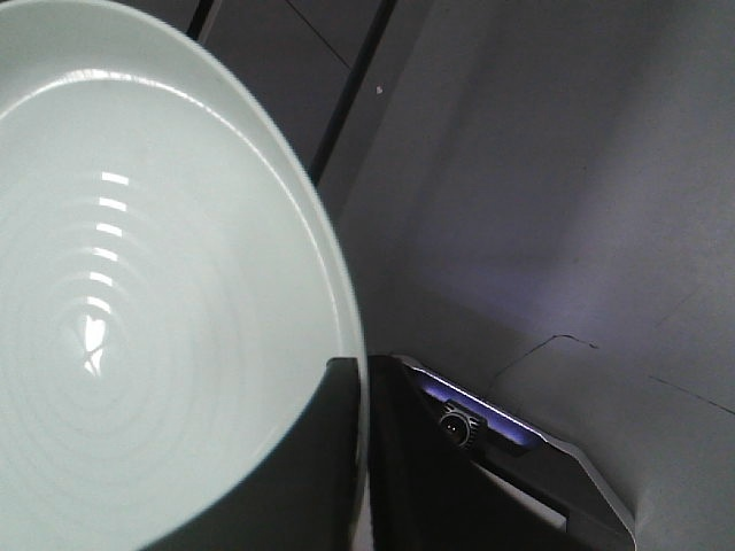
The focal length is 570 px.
Question: How much more remote from the camera is the plate at (148, 288) than pixel (241, 487)?
Answer: 10.3 cm

Question: Q: distance between pixel (307, 265) and the plate at (148, 288)?
Answer: 5.4 cm

Question: What's the z-distance of pixel (184, 333) from the camera?
Answer: 16.8 cm

Question: Compare pixel (434, 452) with pixel (139, 187): which one is closer to the camera?
Answer: pixel (434, 452)

